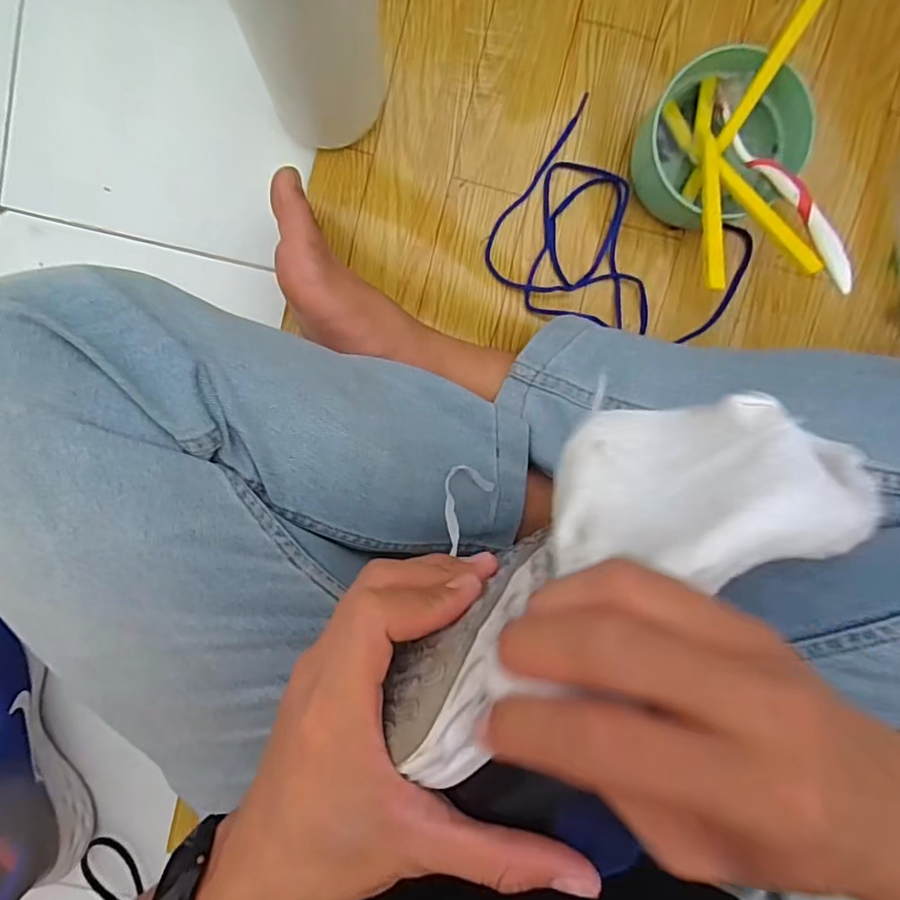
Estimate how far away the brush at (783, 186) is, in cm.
36.8
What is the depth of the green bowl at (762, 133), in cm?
39.9
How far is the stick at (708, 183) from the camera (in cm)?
38.0
